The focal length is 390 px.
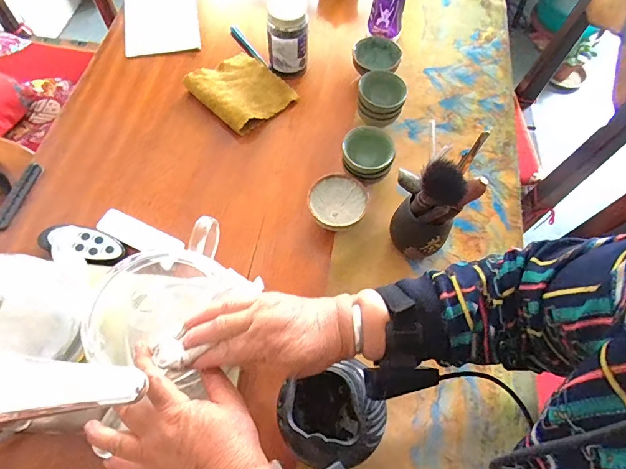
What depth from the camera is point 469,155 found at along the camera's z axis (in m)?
0.456

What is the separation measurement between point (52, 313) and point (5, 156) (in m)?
0.472

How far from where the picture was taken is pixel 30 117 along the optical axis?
40.79 inches

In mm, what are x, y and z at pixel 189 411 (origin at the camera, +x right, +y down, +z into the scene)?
(-102, 147, 328)

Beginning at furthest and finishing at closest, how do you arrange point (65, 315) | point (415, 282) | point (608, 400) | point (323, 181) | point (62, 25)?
point (62, 25), point (323, 181), point (65, 315), point (415, 282), point (608, 400)

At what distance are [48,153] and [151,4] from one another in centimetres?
39.3

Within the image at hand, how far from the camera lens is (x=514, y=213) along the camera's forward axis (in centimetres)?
63.6

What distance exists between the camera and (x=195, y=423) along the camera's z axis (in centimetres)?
32.3

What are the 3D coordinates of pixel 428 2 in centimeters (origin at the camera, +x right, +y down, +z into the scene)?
(24.5, -49.2, 83.2)

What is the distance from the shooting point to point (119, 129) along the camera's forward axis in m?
0.699

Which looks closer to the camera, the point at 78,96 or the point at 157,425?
the point at 157,425

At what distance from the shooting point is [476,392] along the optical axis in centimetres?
51.1

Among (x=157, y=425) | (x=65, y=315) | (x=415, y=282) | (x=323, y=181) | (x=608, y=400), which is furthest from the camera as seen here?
(x=323, y=181)

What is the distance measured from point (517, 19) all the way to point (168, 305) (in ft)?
6.576

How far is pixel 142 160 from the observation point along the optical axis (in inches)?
27.42

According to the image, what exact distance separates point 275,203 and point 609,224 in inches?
25.31

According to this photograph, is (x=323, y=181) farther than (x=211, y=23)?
No

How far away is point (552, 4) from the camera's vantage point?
1651 mm

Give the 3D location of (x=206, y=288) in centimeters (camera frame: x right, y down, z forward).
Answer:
(-10.9, 5.5, 40.6)

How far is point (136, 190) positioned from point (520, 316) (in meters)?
0.600

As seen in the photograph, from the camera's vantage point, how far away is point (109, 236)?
0.582 m

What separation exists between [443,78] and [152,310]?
665 millimetres
